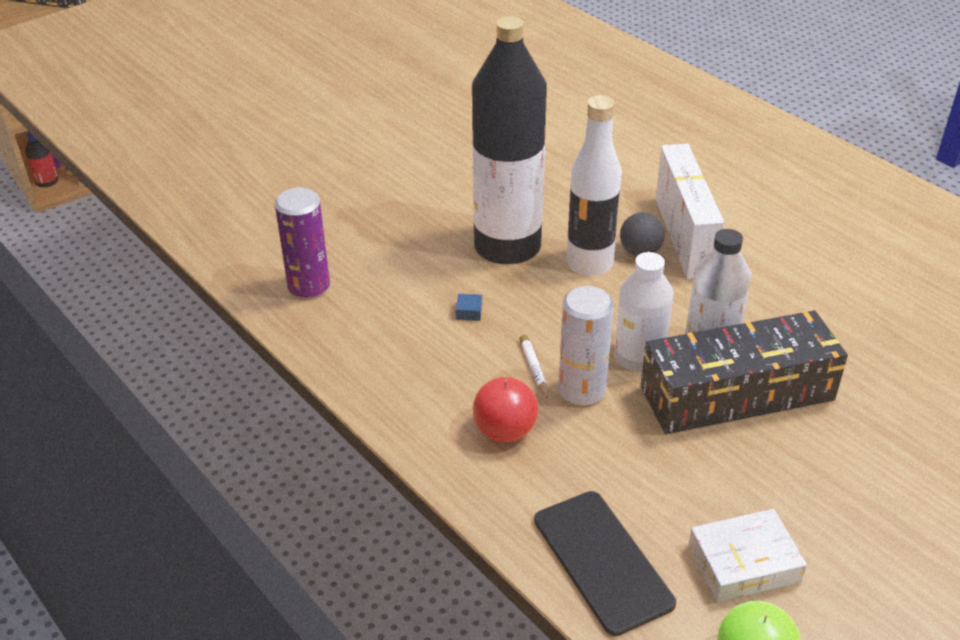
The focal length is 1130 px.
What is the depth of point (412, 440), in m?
1.214
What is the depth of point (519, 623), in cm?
200.4
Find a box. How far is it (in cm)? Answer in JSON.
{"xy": [746, 555], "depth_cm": 106.3}
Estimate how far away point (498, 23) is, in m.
1.263
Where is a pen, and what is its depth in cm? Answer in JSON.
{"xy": [534, 364], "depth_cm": 128.5}
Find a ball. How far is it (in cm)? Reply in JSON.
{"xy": [642, 234], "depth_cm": 140.8}
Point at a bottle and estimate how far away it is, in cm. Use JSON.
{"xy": [594, 194], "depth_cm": 133.8}
